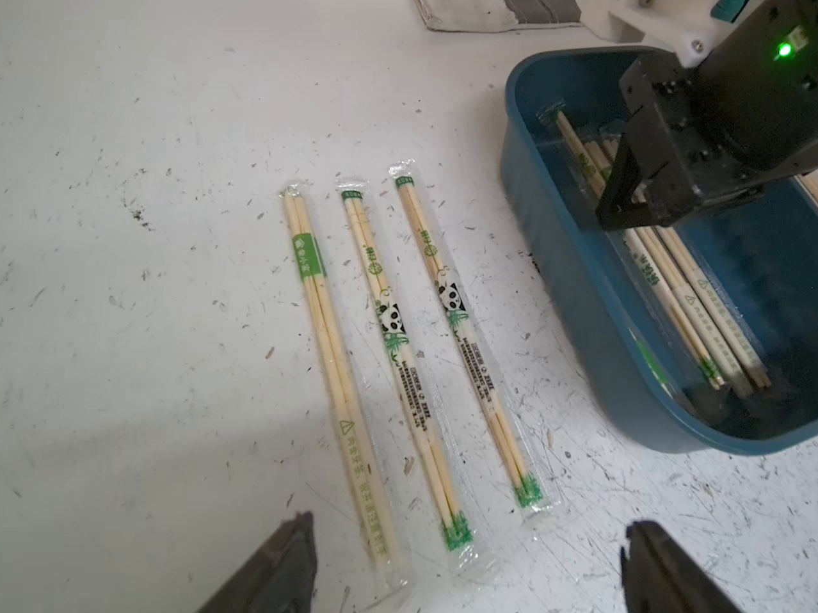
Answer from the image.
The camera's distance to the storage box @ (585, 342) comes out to 23.7 centimetres.
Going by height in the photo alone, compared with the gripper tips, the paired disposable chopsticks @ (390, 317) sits higher.
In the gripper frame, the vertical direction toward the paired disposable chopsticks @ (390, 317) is down.
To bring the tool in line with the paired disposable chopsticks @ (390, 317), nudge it left.
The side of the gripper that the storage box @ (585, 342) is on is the right.
